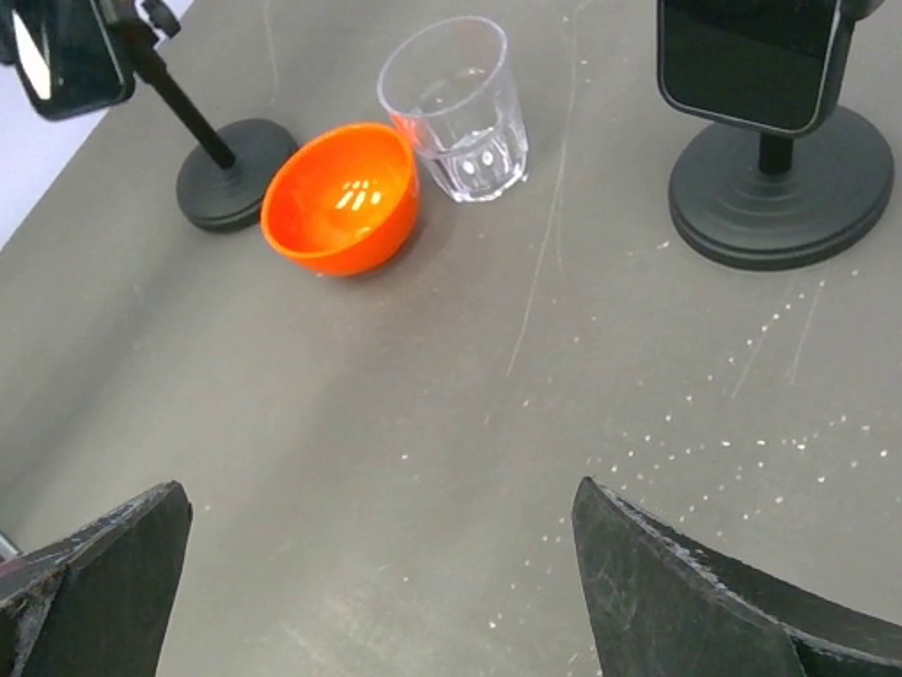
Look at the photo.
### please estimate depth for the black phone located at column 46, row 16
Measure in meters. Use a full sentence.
From the viewpoint of this photo, the black phone located at column 46, row 16 is 0.409 meters away.

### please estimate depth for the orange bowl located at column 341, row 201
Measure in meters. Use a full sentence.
From the viewpoint of this photo, the orange bowl located at column 341, row 201 is 0.491 meters away.

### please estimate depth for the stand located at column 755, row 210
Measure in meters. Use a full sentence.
From the viewpoint of this photo, the stand located at column 755, row 210 is 0.378 meters away.

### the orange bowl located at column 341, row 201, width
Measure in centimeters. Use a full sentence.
The orange bowl located at column 341, row 201 is approximately 10.7 centimeters in width.

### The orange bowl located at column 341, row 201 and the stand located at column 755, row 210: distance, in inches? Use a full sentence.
Measured point to point, the orange bowl located at column 341, row 201 and the stand located at column 755, row 210 are 10.4 inches apart.

